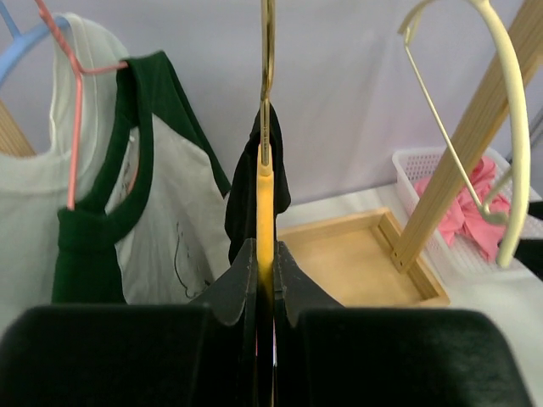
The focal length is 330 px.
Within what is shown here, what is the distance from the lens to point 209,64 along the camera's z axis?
0.496m

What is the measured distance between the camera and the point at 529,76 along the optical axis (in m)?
0.358

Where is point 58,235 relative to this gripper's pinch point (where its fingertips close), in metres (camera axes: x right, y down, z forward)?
(-0.142, 0.000, 0.071)

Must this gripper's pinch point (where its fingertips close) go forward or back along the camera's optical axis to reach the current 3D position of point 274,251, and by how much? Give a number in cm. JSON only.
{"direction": "back", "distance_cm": 2.5}

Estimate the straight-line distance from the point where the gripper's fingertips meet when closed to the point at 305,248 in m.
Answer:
0.565

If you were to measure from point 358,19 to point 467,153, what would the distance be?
0.267 m

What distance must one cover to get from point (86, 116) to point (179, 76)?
0.814 ft

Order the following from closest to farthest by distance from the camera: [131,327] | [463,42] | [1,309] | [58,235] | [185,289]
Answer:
1. [131,327]
2. [1,309]
3. [58,235]
4. [185,289]
5. [463,42]

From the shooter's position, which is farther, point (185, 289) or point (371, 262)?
point (371, 262)

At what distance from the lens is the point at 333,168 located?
74.8cm

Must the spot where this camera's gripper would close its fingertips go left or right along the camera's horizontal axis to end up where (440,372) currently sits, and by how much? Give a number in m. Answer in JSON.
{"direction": "right", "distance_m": 0.018}

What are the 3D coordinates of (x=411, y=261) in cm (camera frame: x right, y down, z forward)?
(26.9, 10.7, 63.7)

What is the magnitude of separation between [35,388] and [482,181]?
824 mm

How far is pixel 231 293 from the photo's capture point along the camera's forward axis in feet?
0.282

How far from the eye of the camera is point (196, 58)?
48.3cm

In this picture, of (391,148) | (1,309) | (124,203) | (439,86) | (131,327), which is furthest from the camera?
(391,148)

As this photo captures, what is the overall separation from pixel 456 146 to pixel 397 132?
0.280m

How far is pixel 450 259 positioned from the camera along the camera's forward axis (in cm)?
57.9

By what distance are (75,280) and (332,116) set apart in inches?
21.06

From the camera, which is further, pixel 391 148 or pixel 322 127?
pixel 391 148

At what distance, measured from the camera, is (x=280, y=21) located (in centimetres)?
48.1

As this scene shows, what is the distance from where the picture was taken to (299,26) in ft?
1.622

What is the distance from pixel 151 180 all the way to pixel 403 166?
633 mm

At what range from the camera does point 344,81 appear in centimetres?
58.9

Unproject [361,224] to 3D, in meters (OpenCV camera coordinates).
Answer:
(0.195, 0.039, 0.725)

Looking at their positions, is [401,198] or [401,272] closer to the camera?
[401,272]

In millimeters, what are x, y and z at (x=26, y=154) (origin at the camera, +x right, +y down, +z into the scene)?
(-220, -46, 293)
